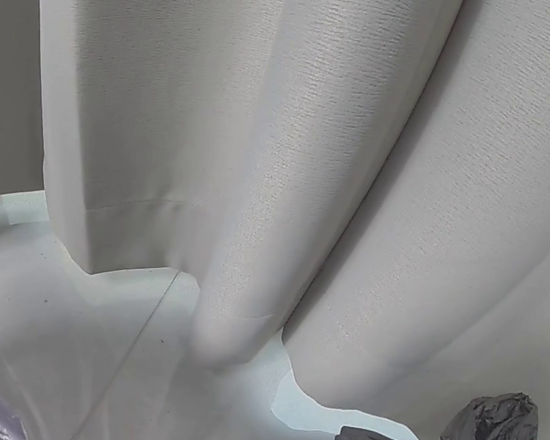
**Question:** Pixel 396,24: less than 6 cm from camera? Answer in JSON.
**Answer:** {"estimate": false}

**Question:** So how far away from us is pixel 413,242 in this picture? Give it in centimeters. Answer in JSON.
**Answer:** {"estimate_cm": 19.2}

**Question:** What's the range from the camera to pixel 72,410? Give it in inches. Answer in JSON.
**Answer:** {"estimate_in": 8.6}

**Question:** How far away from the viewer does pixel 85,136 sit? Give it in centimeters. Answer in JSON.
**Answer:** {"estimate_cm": 20.5}

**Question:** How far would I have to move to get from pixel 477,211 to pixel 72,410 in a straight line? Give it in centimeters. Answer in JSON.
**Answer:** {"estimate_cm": 29.7}

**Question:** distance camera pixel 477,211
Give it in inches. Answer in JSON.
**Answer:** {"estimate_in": 6.6}

